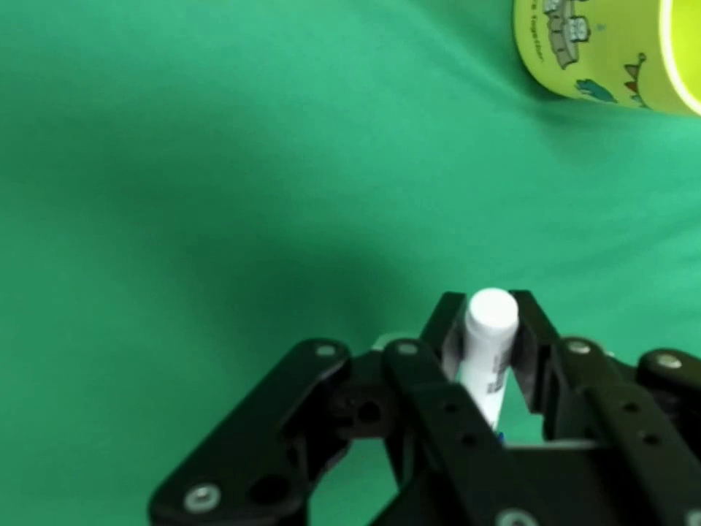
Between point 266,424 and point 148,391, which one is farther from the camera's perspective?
point 148,391

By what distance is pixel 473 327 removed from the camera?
0.465 ft

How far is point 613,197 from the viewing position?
302mm

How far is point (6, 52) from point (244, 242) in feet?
0.379

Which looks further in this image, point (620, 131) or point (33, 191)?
point (620, 131)

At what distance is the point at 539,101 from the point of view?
0.270 metres

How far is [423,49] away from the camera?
0.248 meters

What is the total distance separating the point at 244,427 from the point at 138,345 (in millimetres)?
185

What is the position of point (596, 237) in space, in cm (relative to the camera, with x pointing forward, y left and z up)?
(30.9, -14.7, 1.5)

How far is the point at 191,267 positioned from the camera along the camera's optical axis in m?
0.258

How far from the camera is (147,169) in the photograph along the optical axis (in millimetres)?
239

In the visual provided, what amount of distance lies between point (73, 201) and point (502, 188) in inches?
8.04

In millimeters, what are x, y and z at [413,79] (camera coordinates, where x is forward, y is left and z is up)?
(251, -30, 86)

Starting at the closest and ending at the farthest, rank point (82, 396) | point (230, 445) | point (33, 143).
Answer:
point (230, 445) < point (33, 143) < point (82, 396)

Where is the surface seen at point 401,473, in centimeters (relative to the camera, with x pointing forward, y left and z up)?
(11.6, -1.1, -4.6)

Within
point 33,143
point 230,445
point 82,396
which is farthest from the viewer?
point 82,396

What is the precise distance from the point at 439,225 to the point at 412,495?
208 millimetres

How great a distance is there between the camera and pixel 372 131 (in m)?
0.256

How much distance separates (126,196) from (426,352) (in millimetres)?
171

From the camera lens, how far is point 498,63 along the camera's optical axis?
258 millimetres

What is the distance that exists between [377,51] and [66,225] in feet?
0.512

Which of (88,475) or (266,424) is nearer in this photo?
(266,424)

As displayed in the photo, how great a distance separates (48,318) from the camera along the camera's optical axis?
25.2 centimetres
